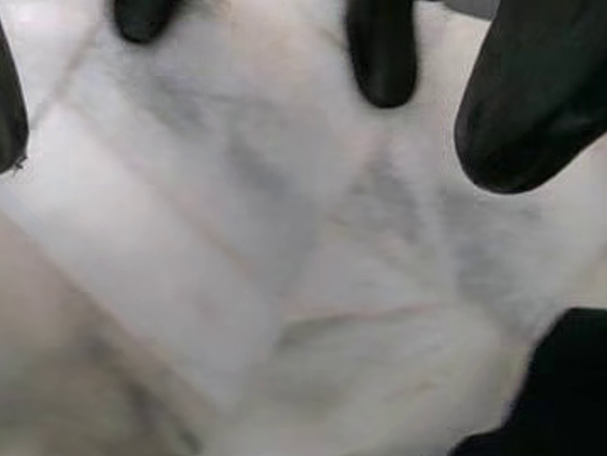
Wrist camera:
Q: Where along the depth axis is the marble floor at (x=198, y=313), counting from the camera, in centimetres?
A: 63.5 cm
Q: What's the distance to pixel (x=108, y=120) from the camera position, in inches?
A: 23.3 in
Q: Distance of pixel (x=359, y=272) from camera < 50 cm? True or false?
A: False
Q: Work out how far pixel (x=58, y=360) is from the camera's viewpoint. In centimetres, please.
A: 60.9 cm
